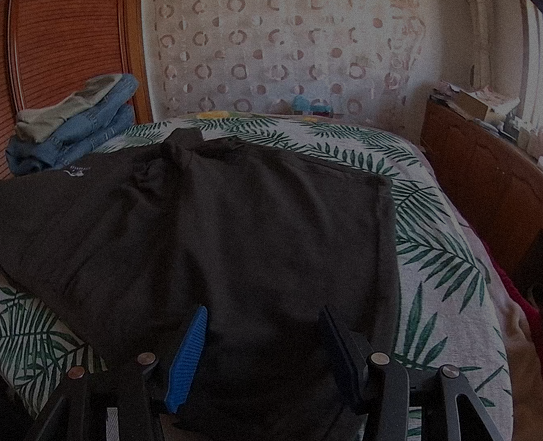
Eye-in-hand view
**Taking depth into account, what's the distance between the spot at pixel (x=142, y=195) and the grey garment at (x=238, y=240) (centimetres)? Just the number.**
11.6

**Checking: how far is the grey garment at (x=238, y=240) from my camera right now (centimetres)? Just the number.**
17.3

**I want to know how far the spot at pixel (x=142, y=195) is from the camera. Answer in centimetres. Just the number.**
22.4

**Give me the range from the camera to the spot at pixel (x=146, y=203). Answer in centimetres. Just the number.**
21.0

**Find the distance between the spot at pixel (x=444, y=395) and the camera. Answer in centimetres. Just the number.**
5.1

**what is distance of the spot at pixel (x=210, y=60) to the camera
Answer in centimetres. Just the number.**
185.6

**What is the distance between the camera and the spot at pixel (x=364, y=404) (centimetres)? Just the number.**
5.8

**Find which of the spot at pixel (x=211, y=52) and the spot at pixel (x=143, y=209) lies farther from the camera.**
spot at pixel (x=211, y=52)

